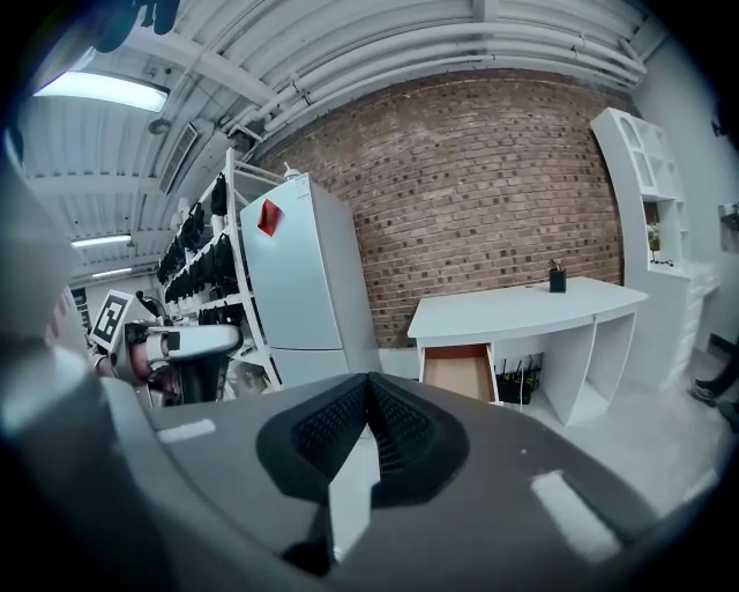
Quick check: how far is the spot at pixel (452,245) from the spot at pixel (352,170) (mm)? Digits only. 957
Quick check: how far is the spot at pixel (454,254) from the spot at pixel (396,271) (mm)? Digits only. 423
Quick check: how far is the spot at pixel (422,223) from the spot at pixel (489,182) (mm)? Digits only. 557
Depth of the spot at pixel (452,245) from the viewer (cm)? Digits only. 109.9
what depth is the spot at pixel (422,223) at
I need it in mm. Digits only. 1141
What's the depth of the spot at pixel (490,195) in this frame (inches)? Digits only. 37.2
